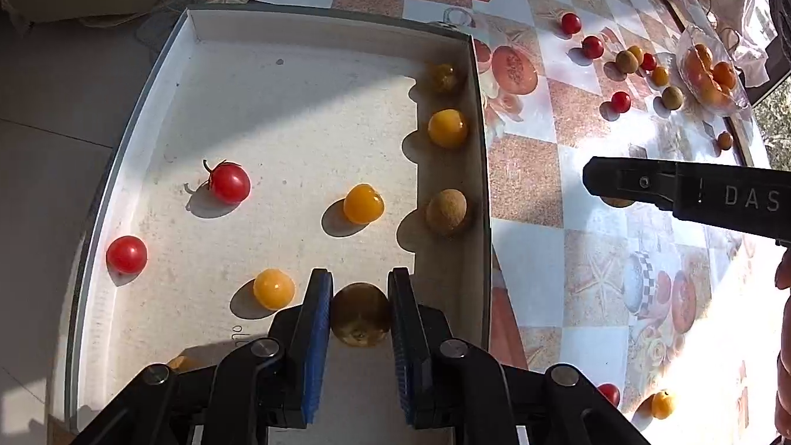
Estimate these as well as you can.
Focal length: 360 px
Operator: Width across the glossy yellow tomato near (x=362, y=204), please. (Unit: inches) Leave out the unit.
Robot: 0.8
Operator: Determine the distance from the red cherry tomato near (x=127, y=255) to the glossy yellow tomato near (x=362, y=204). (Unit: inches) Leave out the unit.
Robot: 5.2
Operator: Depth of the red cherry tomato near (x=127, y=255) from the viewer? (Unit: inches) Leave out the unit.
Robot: 6.5
